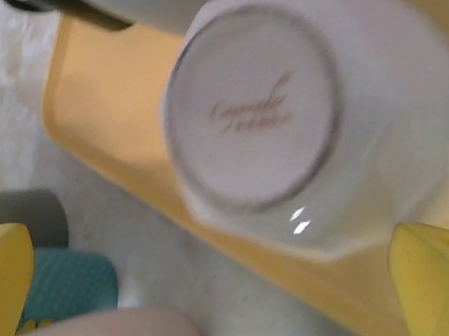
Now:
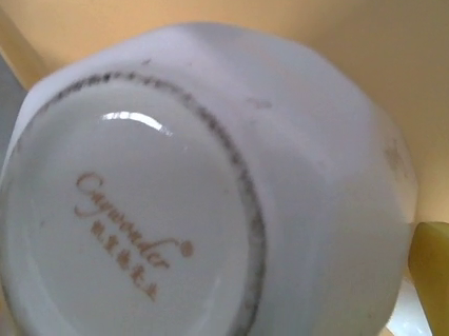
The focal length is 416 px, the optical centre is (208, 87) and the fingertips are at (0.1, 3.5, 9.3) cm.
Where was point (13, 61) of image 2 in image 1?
[116, 177]
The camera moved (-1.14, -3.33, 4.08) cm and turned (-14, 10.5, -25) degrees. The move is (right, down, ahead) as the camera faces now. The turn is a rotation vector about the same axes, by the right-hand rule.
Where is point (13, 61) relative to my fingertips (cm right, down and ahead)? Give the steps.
Same point in image 1: (116, 177)
Lens distortion: small
Corrected for the turn = (116, 177) rotated by (14, -10.5, 25) degrees = (26, 13)
Disparity in y = 13 - 61 = -48 px
Pixels from centre = 13 - 87 = -74 px
Depth = (focal length * move down - pixels from centre * move ahead) / disparity = (416 * (-3.33) - (-74) * 4.08) / (-48) = (-1385.28 - (-301.92)) / (-48) = -1083.36 / (-48) = 22.6 cm
Right of the camera: about -10.8 cm
Down from the camera: about -1.4 cm
Offset = (right, down, depth) - fingertips = (-10.8, -1.4, 22.6) - (0.1, 3.5, 9.3) = (-10.9, -4.9, 13.3) cm
Between the fingers? no
